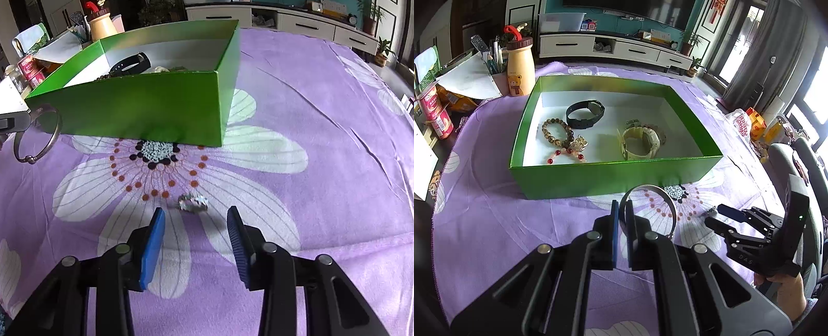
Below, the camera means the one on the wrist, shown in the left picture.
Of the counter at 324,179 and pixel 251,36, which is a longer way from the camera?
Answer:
Pixel 251,36.
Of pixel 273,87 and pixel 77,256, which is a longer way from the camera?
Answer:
Pixel 273,87.
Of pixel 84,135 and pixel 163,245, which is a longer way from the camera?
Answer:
Pixel 84,135.
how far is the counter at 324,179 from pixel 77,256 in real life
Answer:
21.6 cm.
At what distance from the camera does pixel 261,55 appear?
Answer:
29.6 cm.
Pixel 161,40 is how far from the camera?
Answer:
27.1 cm.
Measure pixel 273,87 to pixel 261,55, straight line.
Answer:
12.3 cm.
